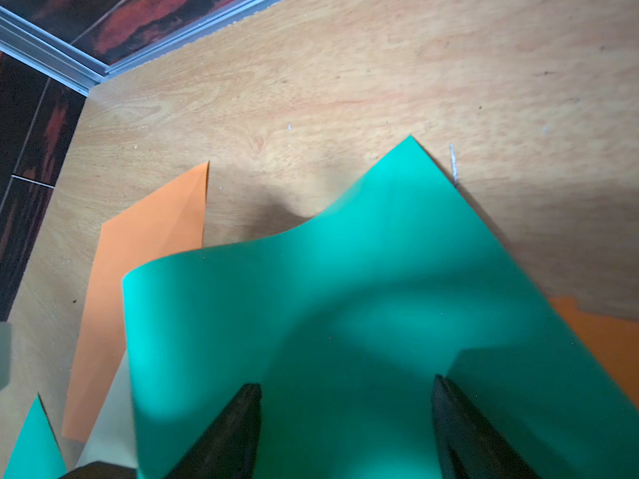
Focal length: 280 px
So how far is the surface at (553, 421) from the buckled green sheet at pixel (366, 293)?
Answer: Straight-line distance, the surface at (553, 421) to the buckled green sheet at pixel (366, 293): 66 mm.
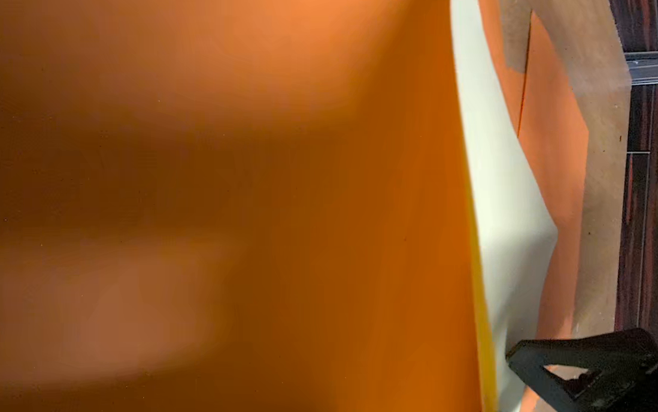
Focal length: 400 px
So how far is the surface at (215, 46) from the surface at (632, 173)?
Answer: Straight-line distance, the surface at (215, 46) to the surface at (632, 173): 771 mm.
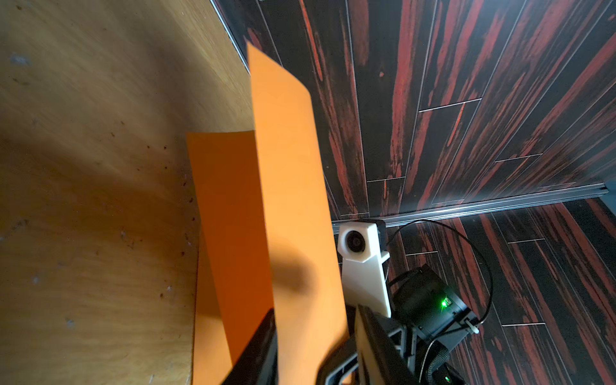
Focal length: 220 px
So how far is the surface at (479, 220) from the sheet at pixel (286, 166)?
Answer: Straight-line distance, the surface at (479, 220) to the sheet at pixel (286, 166): 932 mm.
